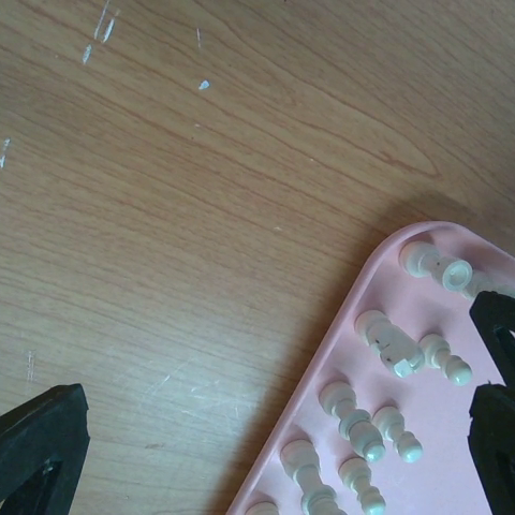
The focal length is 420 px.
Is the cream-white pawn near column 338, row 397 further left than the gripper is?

no

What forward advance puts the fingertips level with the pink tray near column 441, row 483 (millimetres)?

94 millimetres

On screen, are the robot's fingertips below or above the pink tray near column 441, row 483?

above

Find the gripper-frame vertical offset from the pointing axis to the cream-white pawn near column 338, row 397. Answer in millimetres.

down by 69 millimetres

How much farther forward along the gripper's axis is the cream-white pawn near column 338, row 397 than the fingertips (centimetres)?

7.8 centimetres

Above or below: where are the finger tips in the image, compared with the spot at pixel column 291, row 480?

above

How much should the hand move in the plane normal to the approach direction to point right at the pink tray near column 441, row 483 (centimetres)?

right by 9.5 centimetres / down by 14.9 centimetres

